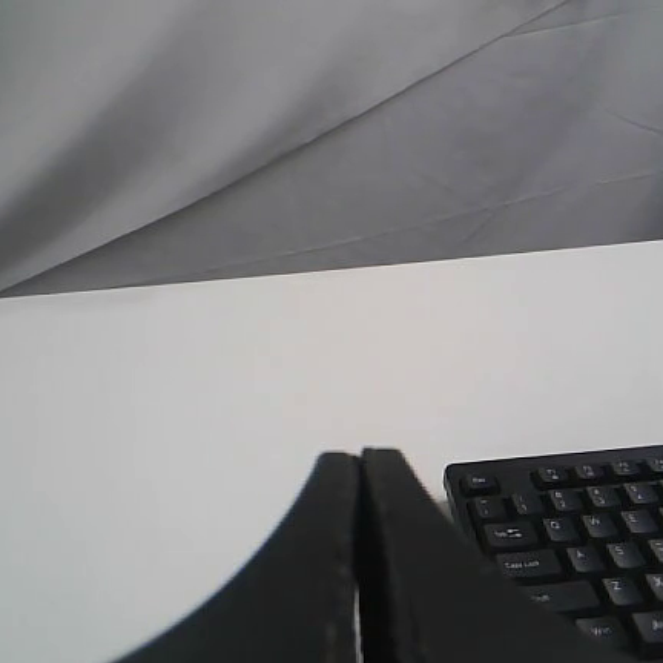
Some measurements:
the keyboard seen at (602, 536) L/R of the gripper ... Right.
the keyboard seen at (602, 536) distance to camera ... 34.6 centimeters.
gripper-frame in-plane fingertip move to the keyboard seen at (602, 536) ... Right: 11.2 centimeters; down: 13.6 centimeters.
